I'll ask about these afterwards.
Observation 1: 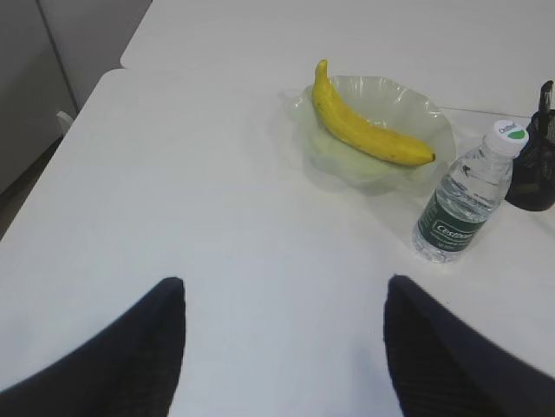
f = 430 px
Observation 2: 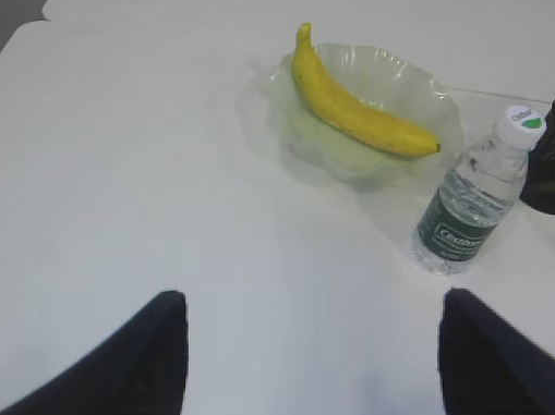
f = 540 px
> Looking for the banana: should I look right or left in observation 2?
right
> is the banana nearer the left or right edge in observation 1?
right
